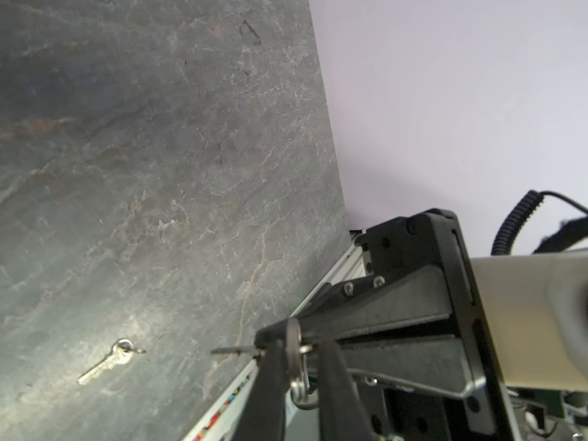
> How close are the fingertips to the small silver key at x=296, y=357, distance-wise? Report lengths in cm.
0.3 cm.
